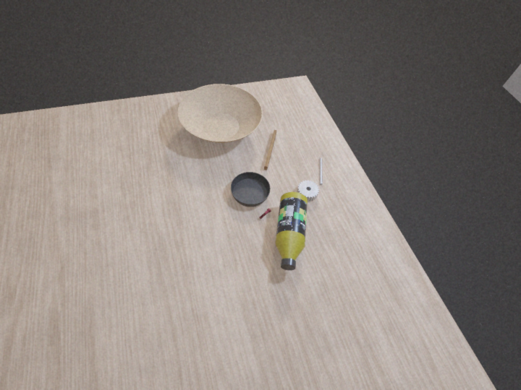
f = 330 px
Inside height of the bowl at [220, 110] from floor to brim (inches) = 2.1
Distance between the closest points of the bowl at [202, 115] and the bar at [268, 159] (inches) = 2.1
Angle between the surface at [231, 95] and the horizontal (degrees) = 44
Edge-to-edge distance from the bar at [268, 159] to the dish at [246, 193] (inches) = 1.3
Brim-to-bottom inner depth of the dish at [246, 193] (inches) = 0.8
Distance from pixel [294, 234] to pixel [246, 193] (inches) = 7.0
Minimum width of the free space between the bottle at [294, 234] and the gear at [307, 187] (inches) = 0.9
